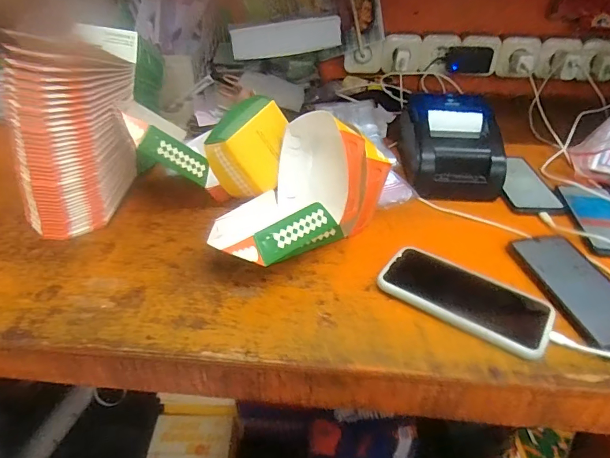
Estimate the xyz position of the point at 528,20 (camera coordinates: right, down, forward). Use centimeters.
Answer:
(50.9, -47.3, 98.4)

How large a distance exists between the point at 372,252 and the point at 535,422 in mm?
242

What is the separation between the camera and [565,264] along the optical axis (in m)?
0.513

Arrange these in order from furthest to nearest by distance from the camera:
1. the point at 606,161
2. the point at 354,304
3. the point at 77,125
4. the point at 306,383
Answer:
the point at 606,161, the point at 77,125, the point at 354,304, the point at 306,383

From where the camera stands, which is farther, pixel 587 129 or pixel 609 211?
pixel 587 129

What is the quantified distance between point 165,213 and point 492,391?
1.483ft

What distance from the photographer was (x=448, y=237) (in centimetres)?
56.9

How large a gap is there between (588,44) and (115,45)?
952 mm

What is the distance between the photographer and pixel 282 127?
575 millimetres

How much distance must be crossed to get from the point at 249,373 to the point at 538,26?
3.318 feet

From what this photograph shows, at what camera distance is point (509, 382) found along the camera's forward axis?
0.388 metres

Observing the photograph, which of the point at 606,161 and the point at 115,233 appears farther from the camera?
the point at 606,161

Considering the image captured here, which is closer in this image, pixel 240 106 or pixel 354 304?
pixel 354 304

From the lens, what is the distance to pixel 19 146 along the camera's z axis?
0.520m

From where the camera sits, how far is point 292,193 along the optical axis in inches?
23.27

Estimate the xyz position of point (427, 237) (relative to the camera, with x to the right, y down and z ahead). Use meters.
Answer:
(0.162, 0.011, 0.570)

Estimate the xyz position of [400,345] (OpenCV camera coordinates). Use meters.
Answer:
(0.092, 0.112, 0.417)

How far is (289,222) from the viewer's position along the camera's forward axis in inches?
18.29

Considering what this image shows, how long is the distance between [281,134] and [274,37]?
408mm

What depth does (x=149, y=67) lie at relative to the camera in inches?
25.63

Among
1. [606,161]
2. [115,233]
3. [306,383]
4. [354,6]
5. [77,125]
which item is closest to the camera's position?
[306,383]

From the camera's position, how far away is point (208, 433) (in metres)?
0.994

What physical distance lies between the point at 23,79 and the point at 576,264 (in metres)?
0.678
